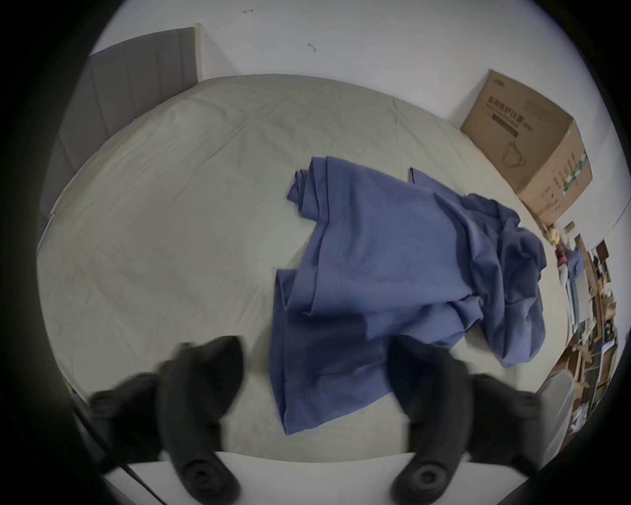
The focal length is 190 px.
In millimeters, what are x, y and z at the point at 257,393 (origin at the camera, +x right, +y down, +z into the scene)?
(-38, 90, 94)

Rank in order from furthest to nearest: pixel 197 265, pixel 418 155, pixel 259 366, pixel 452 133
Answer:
pixel 452 133 → pixel 418 155 → pixel 197 265 → pixel 259 366

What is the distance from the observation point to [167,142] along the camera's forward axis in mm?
214

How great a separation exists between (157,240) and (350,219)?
0.179m

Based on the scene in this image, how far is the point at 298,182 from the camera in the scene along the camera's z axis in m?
0.181

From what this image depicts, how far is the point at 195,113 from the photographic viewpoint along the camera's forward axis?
10.95 inches

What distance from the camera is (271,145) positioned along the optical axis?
0.223m

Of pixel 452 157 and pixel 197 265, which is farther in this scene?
pixel 452 157

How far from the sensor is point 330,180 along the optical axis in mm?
165

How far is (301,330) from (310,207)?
103mm

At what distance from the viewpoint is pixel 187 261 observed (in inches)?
5.09

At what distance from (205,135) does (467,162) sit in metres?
0.610

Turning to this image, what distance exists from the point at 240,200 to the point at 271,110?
0.862 feet

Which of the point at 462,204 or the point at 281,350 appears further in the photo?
the point at 462,204

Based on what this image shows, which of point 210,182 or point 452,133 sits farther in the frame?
point 452,133

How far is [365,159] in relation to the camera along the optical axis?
0.237 m

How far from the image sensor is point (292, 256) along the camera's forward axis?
14.6 centimetres

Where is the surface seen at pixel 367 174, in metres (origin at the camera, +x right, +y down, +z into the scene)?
(0.050, -0.077, 0.168)

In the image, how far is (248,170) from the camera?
191 millimetres

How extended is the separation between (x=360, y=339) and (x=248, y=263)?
0.327ft

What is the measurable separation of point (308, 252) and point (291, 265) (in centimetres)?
1.7

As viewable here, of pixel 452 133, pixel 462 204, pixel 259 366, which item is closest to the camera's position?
pixel 259 366

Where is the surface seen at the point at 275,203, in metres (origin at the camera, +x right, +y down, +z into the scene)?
(-0.039, -0.047, 0.171)
